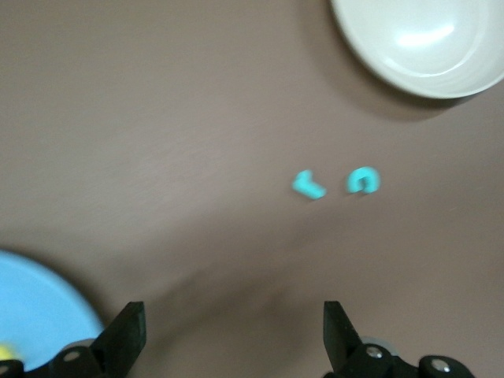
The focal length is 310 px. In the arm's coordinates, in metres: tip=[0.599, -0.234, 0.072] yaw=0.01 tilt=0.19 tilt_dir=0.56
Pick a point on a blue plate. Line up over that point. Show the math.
Blue plate: at (39, 311)
Going straight down, the gripper lands at: (225, 270)
Gap right in the picture ≈ -0.133 m
Gap up in the picture ≈ -0.019 m
Picture right, in the arm's axes = (cos(yaw), sin(yaw)) = (cos(0.01), sin(0.01)) = (1.000, 0.010)
Picture up, in the arm's axes = (-sin(yaw), cos(yaw)) = (-0.010, 1.000)
Move = gap right * picture right + gap up * picture up = -0.133 * (1.000, 0.010) + (-0.019) * (-0.010, 1.000) = (-0.133, -0.020) m
New position = tip + move = (0.599, -0.234) + (-0.133, -0.020) = (0.466, -0.254) m
Distance to move = sqrt((-0.133)^2 + (-0.020)^2) = 0.134 m
Lined up before moving (within 0.02 m)? 0.134 >= 0.02, so no
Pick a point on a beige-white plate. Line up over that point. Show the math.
Beige-white plate: at (416, 47)
Going straight down, the gripper lands at: (225, 270)
Gap right in the picture ≈ 0.180 m
Gap up in the picture ≈ 0.193 m
Picture right, in the arm's axes = (cos(yaw), sin(yaw)) = (cos(0.01), sin(0.01)) = (1.000, 0.010)
Picture up, in the arm's axes = (-sin(yaw), cos(yaw)) = (-0.010, 1.000)
Move = gap right * picture right + gap up * picture up = 0.180 * (1.000, 0.010) + 0.193 * (-0.010, 1.000) = (0.178, 0.195) m
New position = tip + move = (0.599, -0.234) + (0.178, 0.195) = (0.777, -0.039) m
Distance to move = sqrt(0.178^2 + 0.195^2) = 0.264 m
Lined up before moving (within 0.02 m)? 0.264 >= 0.02, so no
